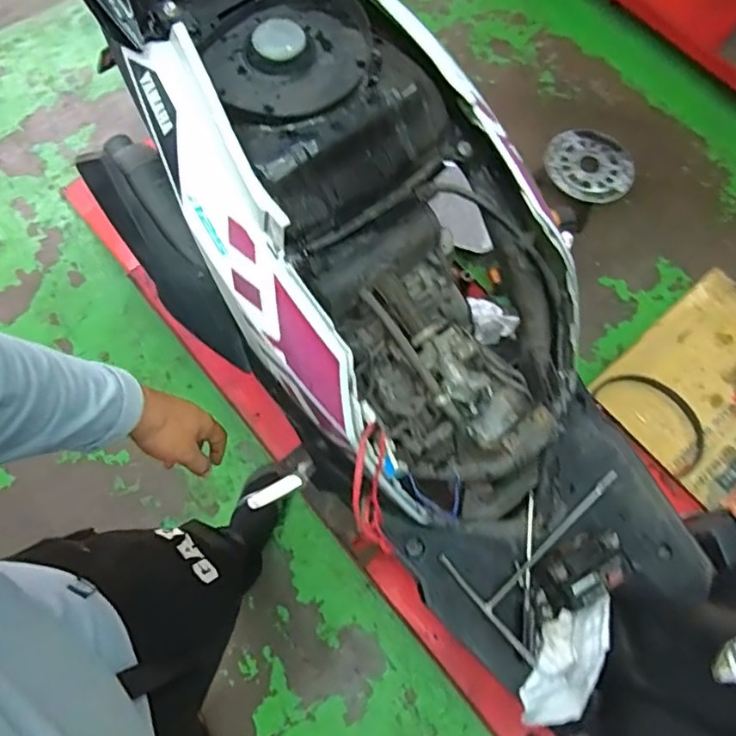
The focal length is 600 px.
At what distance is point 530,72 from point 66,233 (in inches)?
57.28

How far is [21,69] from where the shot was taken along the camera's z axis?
1893 mm

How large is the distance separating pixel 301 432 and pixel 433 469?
18.8 centimetres

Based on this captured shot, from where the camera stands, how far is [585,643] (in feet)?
2.744

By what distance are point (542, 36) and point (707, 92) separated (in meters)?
0.539

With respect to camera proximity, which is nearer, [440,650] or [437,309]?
[437,309]

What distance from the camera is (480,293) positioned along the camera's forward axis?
52.43 inches

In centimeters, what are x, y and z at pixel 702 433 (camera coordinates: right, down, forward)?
(77.9, 15.3, 140.0)

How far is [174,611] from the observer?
2.195 ft

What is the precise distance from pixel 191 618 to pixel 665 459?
1.126 meters

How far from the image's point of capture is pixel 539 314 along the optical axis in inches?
33.19

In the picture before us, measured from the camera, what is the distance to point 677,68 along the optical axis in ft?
6.200

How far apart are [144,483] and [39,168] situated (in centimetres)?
105.9

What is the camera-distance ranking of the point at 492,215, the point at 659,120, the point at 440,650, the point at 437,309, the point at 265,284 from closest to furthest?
the point at 265,284, the point at 492,215, the point at 437,309, the point at 440,650, the point at 659,120

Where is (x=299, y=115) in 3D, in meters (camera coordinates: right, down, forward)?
(-0.071, -0.261, 0.621)

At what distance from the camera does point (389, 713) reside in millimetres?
1193

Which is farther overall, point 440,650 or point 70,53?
point 70,53

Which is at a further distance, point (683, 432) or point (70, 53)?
point (70, 53)

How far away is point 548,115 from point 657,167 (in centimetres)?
35.9

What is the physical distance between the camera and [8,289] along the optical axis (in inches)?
61.74

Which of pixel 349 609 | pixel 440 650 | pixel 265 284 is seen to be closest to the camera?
pixel 265 284

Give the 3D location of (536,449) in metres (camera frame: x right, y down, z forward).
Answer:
(0.210, 0.101, 0.749)

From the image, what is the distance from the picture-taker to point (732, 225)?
169.8 centimetres
